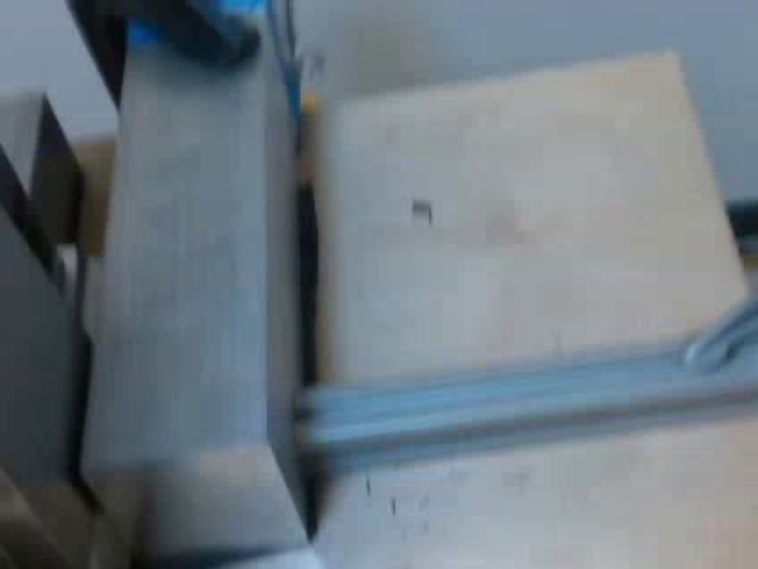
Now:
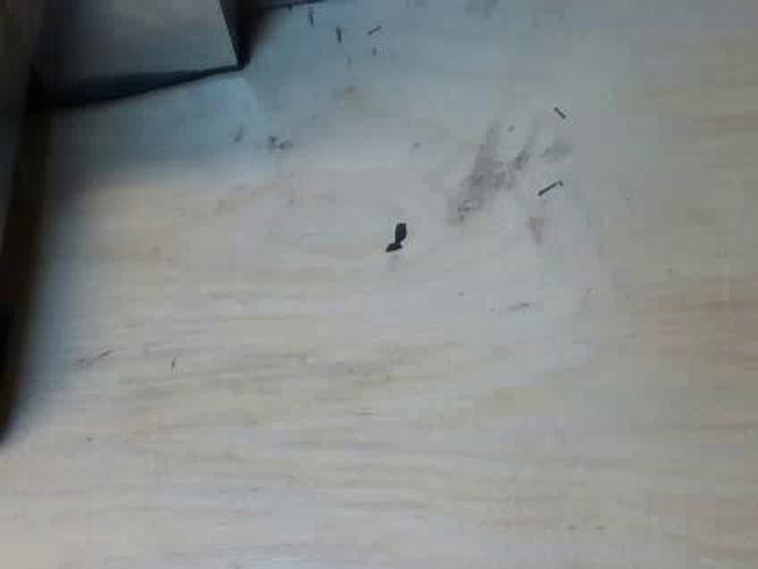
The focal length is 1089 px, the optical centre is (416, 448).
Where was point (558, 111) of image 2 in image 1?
out of view
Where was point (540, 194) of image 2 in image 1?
out of view
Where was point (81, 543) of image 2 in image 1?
out of view
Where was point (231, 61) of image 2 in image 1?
[303, 541]
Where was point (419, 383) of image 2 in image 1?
out of view
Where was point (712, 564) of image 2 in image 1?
out of view
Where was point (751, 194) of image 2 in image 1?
out of view
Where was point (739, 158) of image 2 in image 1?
out of view
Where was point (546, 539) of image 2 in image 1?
out of view
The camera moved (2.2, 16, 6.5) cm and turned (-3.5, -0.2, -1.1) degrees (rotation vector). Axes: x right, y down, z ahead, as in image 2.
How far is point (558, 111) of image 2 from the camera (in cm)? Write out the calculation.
Match in image 1: out of view, so can't triangulate
Depth ≈ 39.7 cm
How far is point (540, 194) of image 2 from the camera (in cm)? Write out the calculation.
Match in image 1: out of view, so can't triangulate
Depth ≈ 37.8 cm
